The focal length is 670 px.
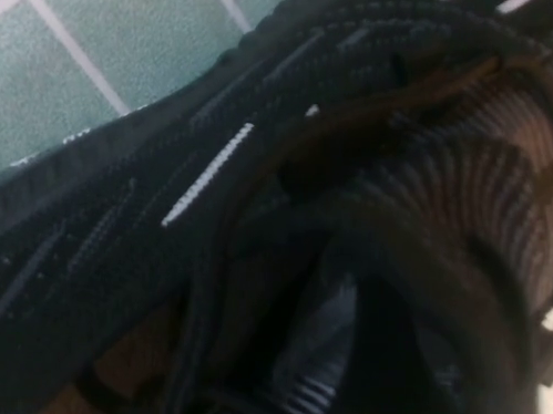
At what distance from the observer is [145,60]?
7.00 inches

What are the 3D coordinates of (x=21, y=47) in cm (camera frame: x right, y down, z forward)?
(-6.3, -4.0, 16.8)

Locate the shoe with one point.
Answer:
(207,172)

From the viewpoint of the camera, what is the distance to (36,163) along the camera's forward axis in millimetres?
169

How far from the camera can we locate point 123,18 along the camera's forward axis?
174 millimetres

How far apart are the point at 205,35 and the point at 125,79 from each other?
0.080 ft

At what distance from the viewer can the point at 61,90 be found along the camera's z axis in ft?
0.566

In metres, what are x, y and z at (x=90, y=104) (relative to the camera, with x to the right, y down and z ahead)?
(-0.049, -0.027, 0.176)

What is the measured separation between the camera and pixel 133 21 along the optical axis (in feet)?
0.574

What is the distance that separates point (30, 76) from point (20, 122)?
0.012 meters

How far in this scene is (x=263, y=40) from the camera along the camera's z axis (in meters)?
0.178

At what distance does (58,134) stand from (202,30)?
0.154 ft

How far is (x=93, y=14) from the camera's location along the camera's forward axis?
171mm

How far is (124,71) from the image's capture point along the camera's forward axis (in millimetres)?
177
